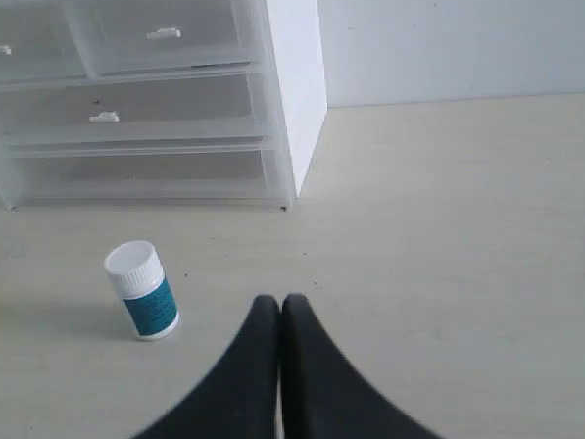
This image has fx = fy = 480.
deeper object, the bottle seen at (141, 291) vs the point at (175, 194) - The point at (175, 194)
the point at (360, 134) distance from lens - 60.7 centimetres
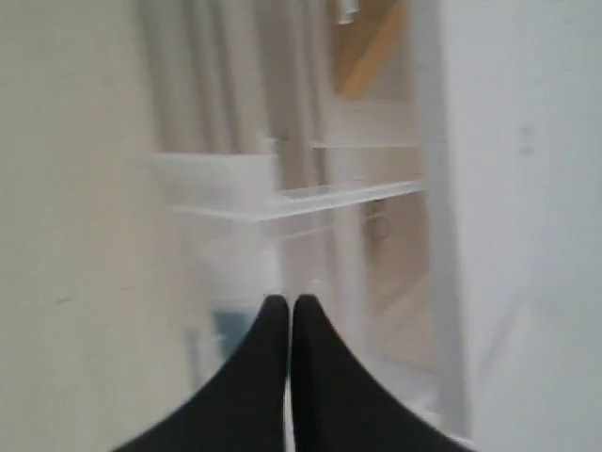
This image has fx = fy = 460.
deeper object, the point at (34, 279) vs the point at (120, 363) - The point at (120, 363)
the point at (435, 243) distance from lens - 29.2 centimetres
